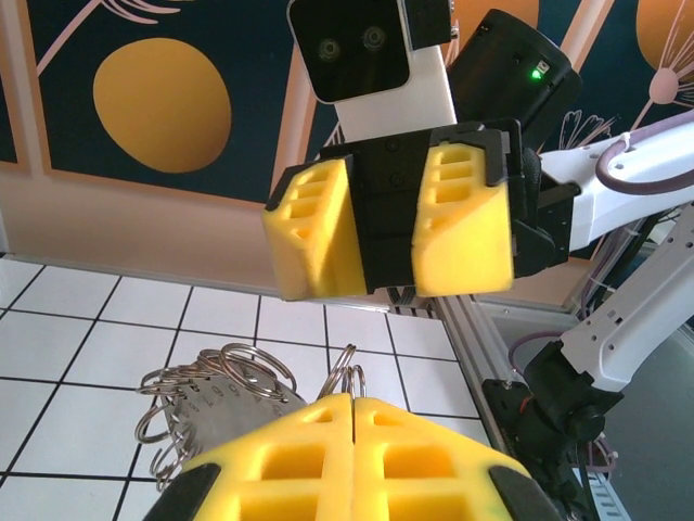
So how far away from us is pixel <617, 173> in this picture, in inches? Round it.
Pixel <617, 173> appears at a camera distance of 11 inches.
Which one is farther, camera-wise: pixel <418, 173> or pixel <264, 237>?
Looking at pixel <418, 173> and pixel <264, 237>, the one further back is pixel <264, 237>.
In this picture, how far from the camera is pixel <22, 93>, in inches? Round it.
Measured from the camera, pixel <22, 93> is 22 inches away.
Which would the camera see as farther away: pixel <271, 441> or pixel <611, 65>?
Of pixel <271, 441> and pixel <611, 65>, the more distant from the viewpoint is pixel <611, 65>.
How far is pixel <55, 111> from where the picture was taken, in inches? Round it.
The camera is separated from pixel <55, 111> by 22 inches.
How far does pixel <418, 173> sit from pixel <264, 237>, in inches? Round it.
Measured in 3D, the distance from pixel <264, 237> to pixel <418, 173> is 21 inches.
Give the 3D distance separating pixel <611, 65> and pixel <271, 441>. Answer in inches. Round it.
The distance of pixel <611, 65> from pixel <271, 441> is about 28 inches.
